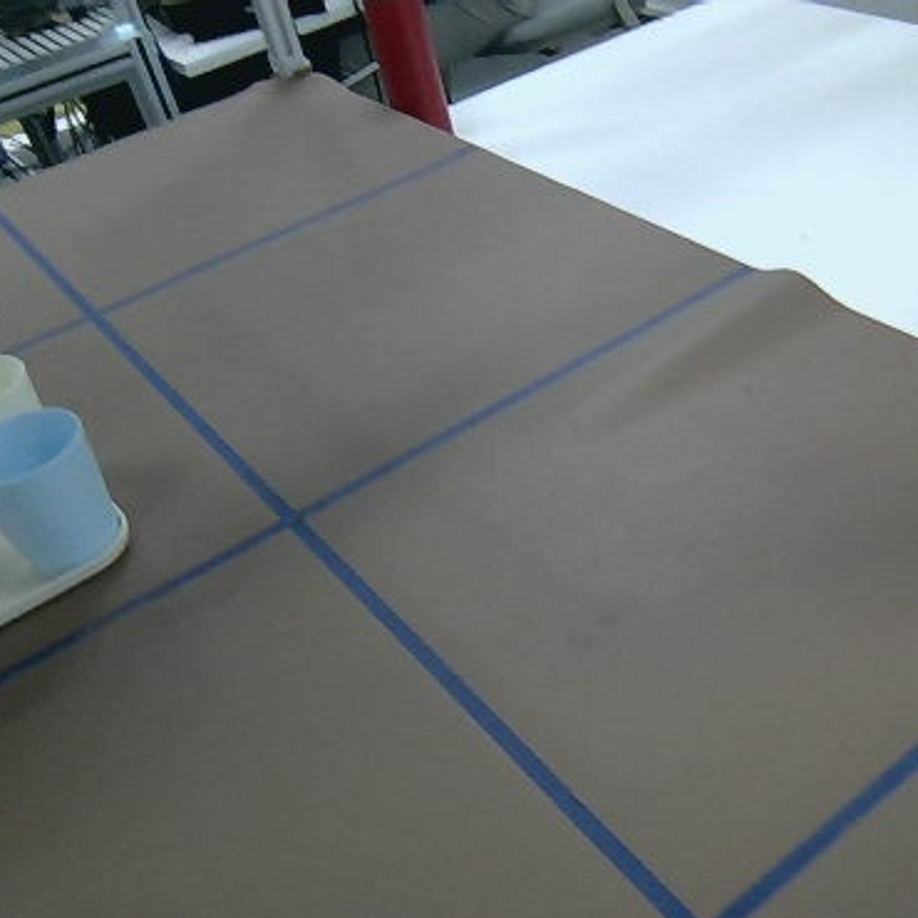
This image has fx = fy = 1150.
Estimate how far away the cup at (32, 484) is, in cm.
69.8
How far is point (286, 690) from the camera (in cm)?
62.0
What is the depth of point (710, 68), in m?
1.483
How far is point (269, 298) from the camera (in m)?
0.964
